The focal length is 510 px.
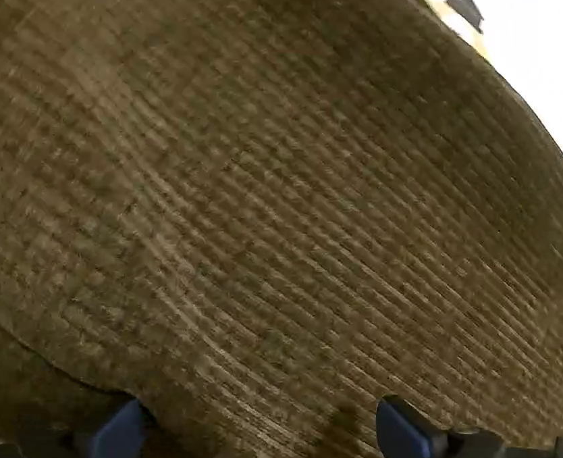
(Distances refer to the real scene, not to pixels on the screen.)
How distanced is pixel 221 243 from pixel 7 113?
0.081 metres

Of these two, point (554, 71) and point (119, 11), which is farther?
point (554, 71)

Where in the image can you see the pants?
(158,155)

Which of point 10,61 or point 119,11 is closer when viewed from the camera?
point 10,61

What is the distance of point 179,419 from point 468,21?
296 mm

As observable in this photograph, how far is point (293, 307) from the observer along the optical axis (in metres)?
0.163

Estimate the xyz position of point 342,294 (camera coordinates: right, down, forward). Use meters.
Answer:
(0.021, 0.022, 0.171)

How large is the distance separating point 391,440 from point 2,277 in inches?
4.61

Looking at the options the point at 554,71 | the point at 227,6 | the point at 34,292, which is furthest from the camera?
the point at 554,71

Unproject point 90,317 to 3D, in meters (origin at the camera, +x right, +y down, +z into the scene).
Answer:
(-0.054, 0.025, 0.135)

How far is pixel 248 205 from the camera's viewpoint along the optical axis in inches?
6.50

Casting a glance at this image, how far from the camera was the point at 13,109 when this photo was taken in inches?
5.44

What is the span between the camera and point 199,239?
15.6 cm

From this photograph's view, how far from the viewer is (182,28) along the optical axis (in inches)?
6.73

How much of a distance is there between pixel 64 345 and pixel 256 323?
60 mm

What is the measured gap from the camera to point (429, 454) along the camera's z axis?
0.330 ft

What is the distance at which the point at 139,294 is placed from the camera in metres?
0.141

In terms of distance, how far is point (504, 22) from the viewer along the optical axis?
0.321 meters
